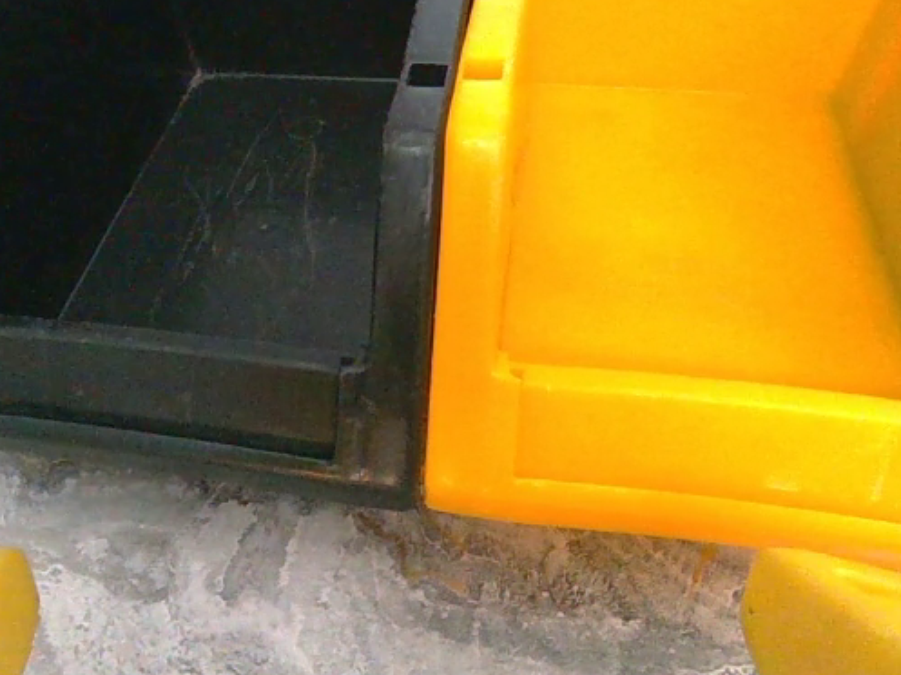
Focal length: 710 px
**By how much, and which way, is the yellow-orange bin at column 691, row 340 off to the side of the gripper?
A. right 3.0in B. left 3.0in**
A

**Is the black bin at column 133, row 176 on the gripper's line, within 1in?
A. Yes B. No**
B

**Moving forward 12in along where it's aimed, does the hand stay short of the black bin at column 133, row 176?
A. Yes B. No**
B

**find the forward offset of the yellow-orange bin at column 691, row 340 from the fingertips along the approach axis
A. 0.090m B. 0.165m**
A

